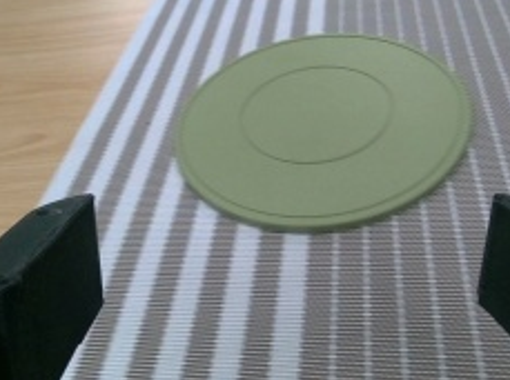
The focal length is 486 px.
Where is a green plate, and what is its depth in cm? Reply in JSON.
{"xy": [323, 129], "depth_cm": 25.8}
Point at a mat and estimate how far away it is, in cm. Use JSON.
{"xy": [448, 347], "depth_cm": 17.4}
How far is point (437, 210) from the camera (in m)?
0.215
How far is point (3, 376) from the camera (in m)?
0.065
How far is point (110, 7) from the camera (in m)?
0.425
